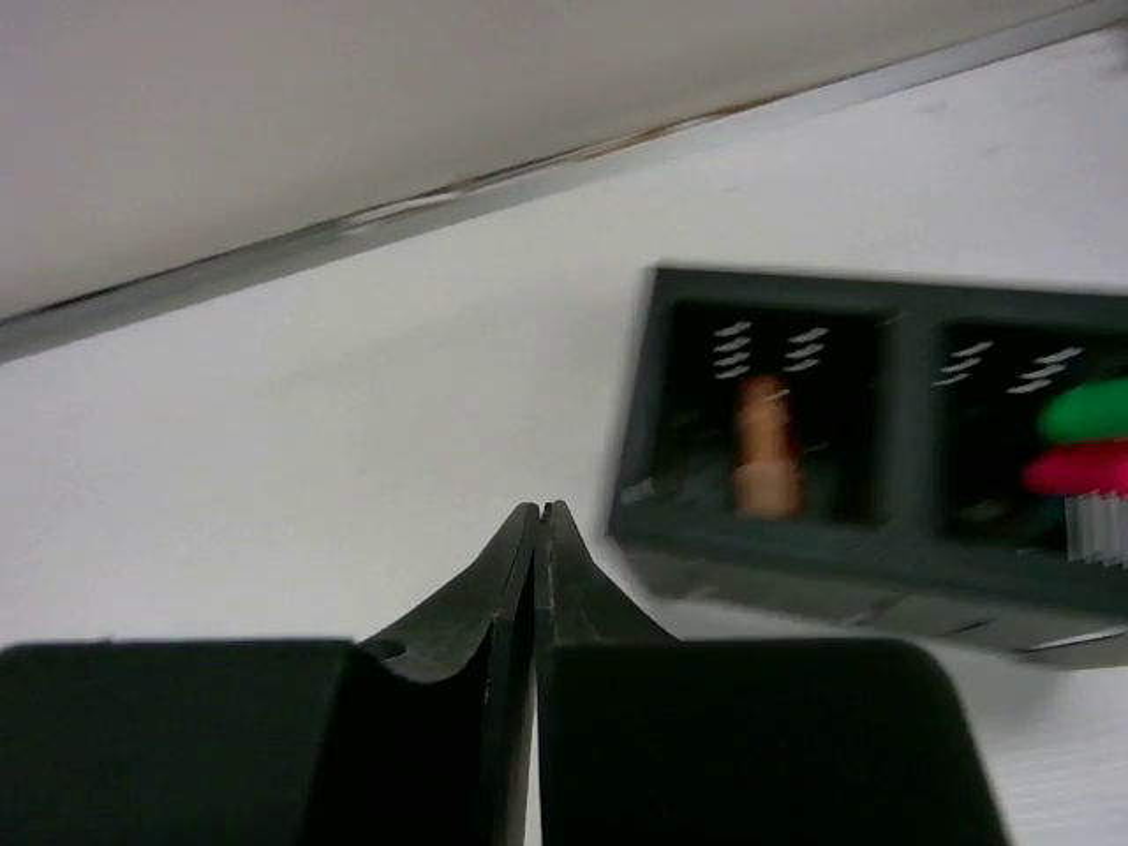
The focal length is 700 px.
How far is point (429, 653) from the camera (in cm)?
7.2
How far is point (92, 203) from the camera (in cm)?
43.5
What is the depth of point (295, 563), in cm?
38.4
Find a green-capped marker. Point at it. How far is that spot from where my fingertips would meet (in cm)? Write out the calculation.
Where the fingertips would meet: pixel (543, 518), depth ≈ 14.9 cm
Green-capped marker: pixel (1090, 413), depth ≈ 22.0 cm
Ahead = object depth − fingertip depth = 22.0 − 14.9 = 7.1 cm
Right of the fingertips ≈ 17.2 cm
Down from the fingertips ≈ -2.4 cm
Straight-line distance = √(ahead² + right² + down²) = √(7.1² + 17.2² + (-2.4)²) = 18.8 cm
